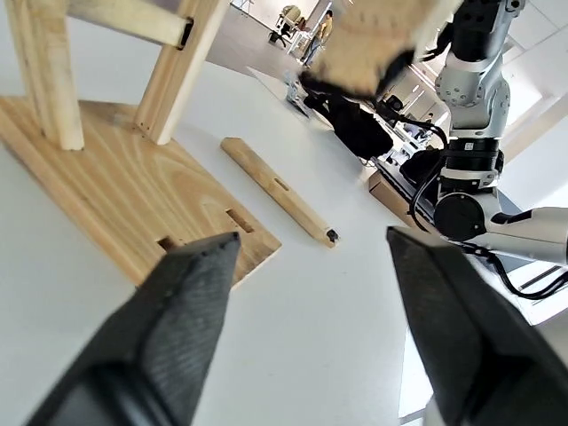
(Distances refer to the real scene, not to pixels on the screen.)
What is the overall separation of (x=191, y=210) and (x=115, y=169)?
0.205ft

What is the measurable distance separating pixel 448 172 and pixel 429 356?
1.259 ft

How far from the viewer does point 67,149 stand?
19.3cm

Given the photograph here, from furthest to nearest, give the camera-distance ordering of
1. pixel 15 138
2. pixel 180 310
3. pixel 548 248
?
pixel 548 248 → pixel 15 138 → pixel 180 310

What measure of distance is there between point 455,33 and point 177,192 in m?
0.338

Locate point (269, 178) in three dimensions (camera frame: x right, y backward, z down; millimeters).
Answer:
(-43, -378, -68)

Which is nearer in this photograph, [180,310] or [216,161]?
[180,310]

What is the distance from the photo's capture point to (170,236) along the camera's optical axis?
0.200 meters

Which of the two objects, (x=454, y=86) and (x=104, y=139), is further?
(x=454, y=86)

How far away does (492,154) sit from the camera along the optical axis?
35.9cm

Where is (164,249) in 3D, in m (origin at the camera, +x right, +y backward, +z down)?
(-0.097, -0.193, 0.017)

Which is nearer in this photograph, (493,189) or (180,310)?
(180,310)

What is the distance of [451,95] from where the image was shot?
0.336 meters

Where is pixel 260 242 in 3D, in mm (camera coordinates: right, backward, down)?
(-40, -270, 16)

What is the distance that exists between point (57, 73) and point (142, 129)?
98 millimetres

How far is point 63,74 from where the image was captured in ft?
0.545

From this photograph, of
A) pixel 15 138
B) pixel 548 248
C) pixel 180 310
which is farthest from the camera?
pixel 548 248

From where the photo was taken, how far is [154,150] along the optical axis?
0.838 ft

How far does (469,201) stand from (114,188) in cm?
40.5

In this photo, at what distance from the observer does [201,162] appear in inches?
13.14

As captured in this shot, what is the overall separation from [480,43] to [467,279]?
346 mm

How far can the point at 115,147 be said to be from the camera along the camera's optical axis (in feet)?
0.737

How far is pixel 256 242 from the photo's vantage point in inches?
10.47
